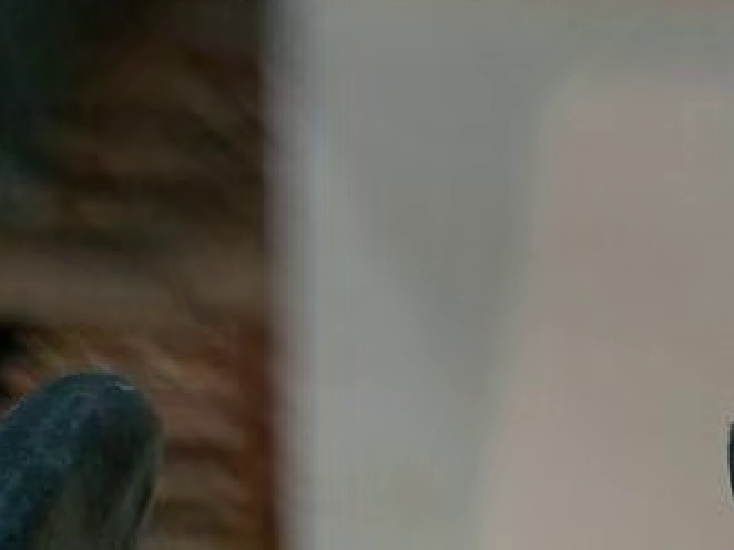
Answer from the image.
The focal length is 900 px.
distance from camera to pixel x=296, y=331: 297 mm.
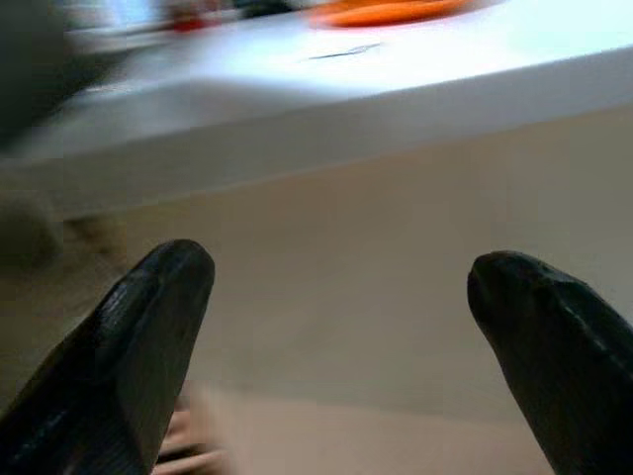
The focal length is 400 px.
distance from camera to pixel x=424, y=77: 220 mm.
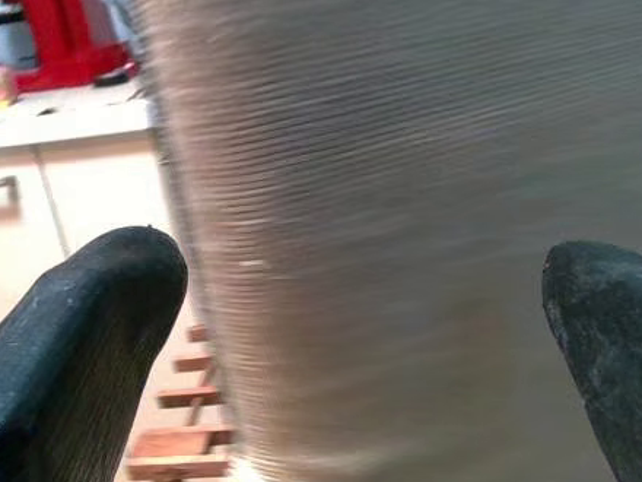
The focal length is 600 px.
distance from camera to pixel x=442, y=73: 107 mm.
